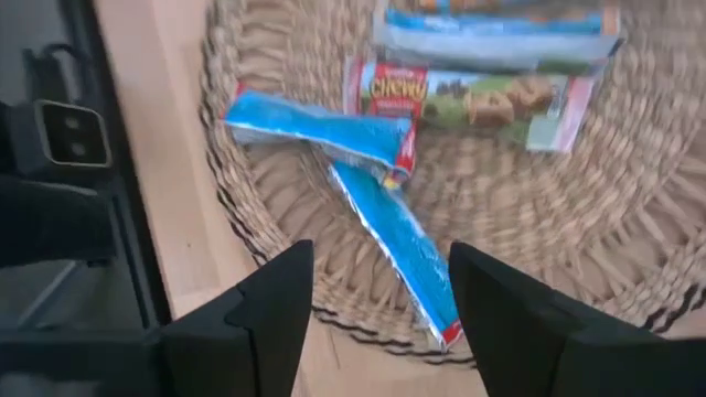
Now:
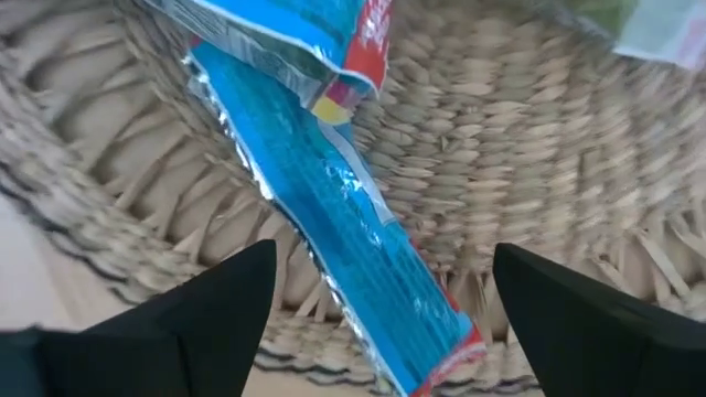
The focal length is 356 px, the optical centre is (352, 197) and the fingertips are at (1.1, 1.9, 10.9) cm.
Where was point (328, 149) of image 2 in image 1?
[392, 203]
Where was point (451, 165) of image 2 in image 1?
[459, 212]
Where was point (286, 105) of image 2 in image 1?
[373, 183]
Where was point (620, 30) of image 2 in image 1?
[525, 138]
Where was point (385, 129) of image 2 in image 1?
[422, 195]
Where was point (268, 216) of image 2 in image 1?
[362, 244]
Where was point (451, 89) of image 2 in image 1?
[453, 172]
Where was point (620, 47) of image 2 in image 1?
[528, 147]
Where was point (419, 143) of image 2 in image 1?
[440, 201]
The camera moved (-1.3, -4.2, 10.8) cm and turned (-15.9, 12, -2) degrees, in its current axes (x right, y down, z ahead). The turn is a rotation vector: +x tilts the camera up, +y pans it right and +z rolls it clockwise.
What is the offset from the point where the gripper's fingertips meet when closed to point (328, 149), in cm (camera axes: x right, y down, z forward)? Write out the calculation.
Match in image 1: (392, 203)
Lens distortion: small
Without the rotation = (392, 203) rotated by (15.9, -12, 2) degrees = (318, 102)
Disparity in y = 102 − 149 = -47 px
Pixels from centre = 102 − 197 = -95 px
Depth = (focal length × move down − pixels from centre × move ahead) / disparity = (356 × (-4.2) − (-95) × 10.8) / (-47) = (-1495.2 − (-1026)) / (-47) = -469.2 / (-47) = 10.0 cm
Right of the camera = (x − centre x) × depth / focal length = (328 − 352) × 10.0 / 356 = -0.7 cm
Down from the camera = (y − centre y) × depth / focal length = (149 − 197) × 10.0 / 356 = -1.3 cm
Offset = (right, down, depth) − fingertips = (-0.7, -1.3, 10.0) − (1.1, 1.9, 10.9) = (-1.8, -3.2, -0.9) cm
Would closing now pinch that exact spot? no
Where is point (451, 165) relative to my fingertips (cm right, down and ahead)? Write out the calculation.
Match in image 1: (459, 212)
Lens distortion: small
Without the rotation = (459, 212) rotated by (15.9, -12, 2) degrees = (384, 115)
Disparity in x = 384 − 451 = -67 px
Pixels from centre = 384 − 352 = 32 px
Depth = (focal length × move right − pixels from centre × move ahead) / disparity = (356 × (-1.3) − 32 × 10.8) / (-67) = (-462.8 − 345.6) / (-67) = -808.4 / (-67) = 12.1 cm
Right of the camera = (x − centre x) × depth / focal length = (451 − 352) × 12.1 / 356 = 3.4 cm
Down from the camera = (y − centre y) × depth / focal length = (165 − 197) × 12.1 / 356 = -1.1 cm
Offset = (right, down, depth) − fingertips = (3.4, -1.1, 12.1) − (1.1, 1.9, 10.9) = (2.3, -3.0, 1.2) cm
Would closing now pinch that exact spot? no
